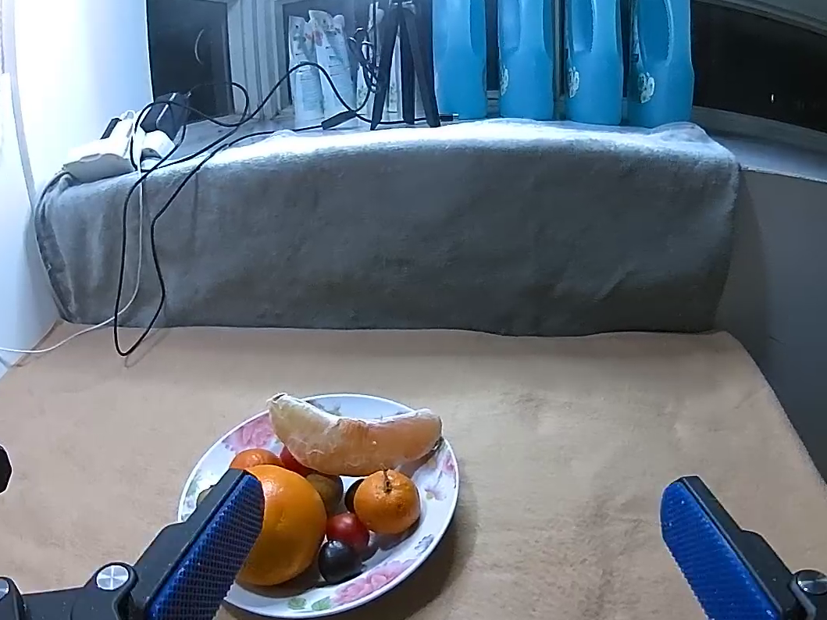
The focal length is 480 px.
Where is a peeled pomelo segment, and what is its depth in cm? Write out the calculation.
Location: (336, 444)
Edges: (274, 430), (432, 448)
Size in the image = √((432 - 274)² + (448 - 430)²) = 159 px
Actual size ≈ 10.0 cm
Distance from the camera = focal length × actual size / size in the image = 480 × 10.0 / 159 = 30.2 cm
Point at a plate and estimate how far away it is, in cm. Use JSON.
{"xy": [301, 599], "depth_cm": 21.2}
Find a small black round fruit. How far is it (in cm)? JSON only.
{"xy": [340, 564], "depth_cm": 23.0}
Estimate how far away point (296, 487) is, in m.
0.24
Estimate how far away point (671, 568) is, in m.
0.23
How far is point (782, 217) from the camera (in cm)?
38.0
